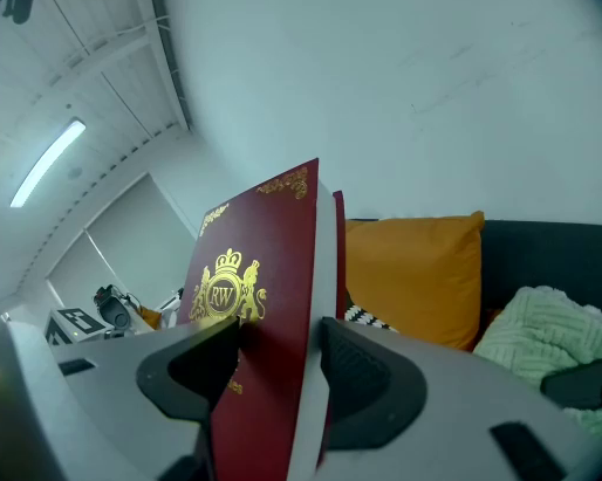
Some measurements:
### Find the real distance, not the image one, between the surface at x=377, y=88 and the surface at x=298, y=78. (Unit: centimetres)
29.3

### At which pixel can you see a book, and how far away, in centimetres?
x=254, y=286, 10.1 cm

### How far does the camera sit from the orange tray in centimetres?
No orange tray visible

### What's the length of the vector from the surface at x=211, y=260 to the surface at x=210, y=178 in centimetres?
305.8

